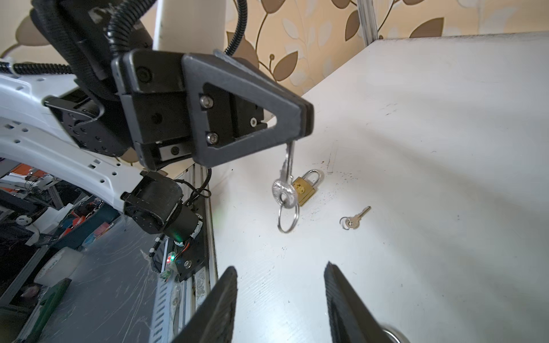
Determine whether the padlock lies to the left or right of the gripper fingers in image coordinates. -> right
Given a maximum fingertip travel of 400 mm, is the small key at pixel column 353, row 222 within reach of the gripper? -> yes
